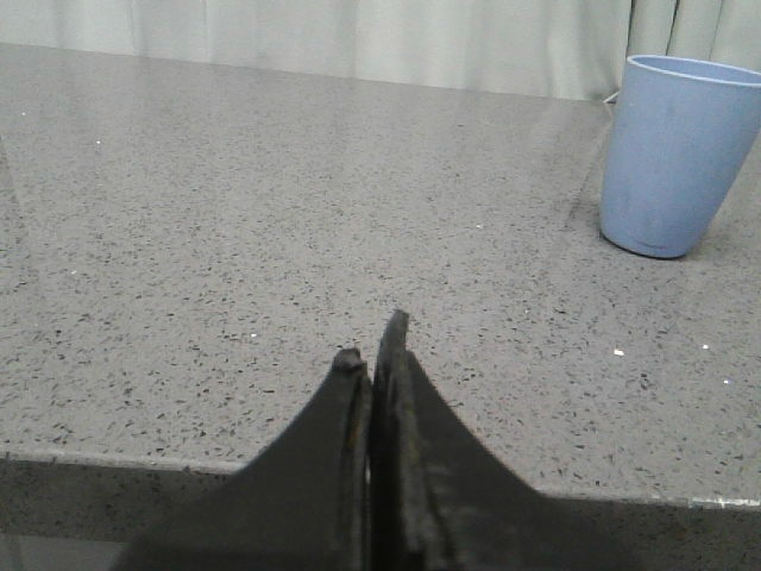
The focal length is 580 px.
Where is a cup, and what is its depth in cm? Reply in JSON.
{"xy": [677, 152], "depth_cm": 31.3}
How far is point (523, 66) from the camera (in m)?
0.750
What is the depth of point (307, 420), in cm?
8.9
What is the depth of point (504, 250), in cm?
34.4
